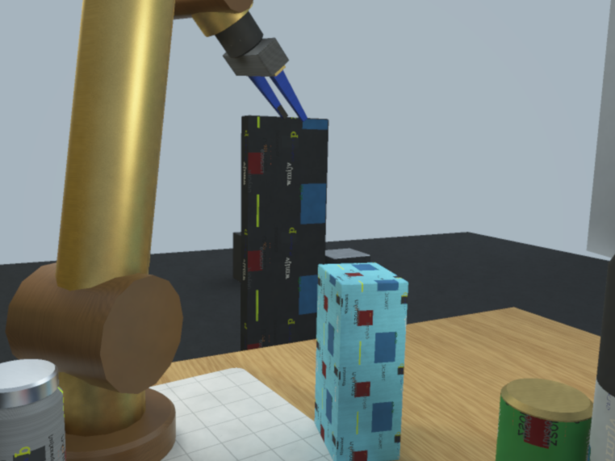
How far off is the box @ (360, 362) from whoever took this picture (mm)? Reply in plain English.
Around 508 mm.
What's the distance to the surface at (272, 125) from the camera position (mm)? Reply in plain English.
Somewhere near 2146 mm.
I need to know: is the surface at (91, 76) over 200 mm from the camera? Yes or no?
yes
